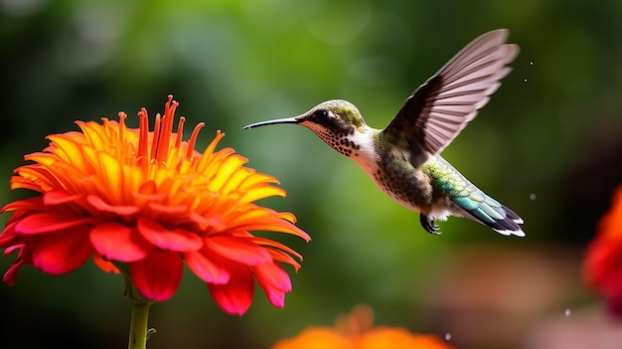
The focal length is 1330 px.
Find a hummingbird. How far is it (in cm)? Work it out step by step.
Position in the image: (425, 138)
Edges: (244, 128), (511, 69)
Size in pixels = √((511 − 244)² + (128 − 69)²) = 273 px
Actual size ≈ 8.2 cm
Depth = focal length × actual size ÷ size in pixels = 1330 × 8.2 ÷ 273 = 39.9 cm
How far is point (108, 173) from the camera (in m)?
0.36
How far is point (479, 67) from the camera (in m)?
0.36
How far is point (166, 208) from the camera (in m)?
0.35
